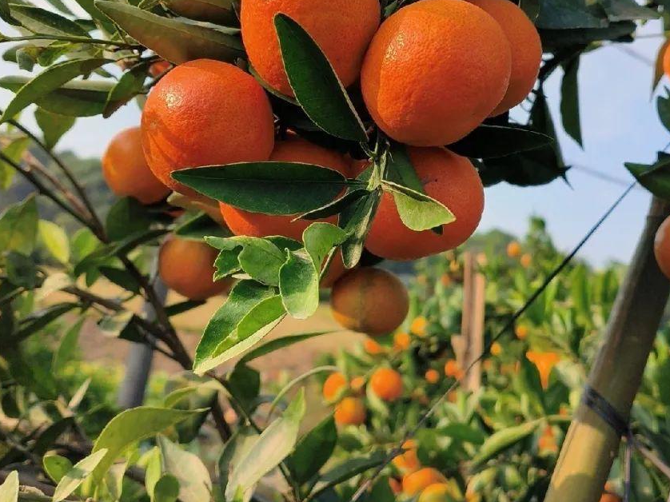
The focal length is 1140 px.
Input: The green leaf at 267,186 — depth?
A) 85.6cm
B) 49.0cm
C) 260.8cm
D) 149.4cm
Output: B
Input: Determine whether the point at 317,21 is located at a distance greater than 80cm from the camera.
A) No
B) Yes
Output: A
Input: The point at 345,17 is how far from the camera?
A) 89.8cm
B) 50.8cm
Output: B
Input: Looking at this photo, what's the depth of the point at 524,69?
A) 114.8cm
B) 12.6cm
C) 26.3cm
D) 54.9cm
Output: D
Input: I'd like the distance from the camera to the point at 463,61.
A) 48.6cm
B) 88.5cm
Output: A
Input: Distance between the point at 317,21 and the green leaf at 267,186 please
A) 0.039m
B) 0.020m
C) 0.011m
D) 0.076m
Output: D
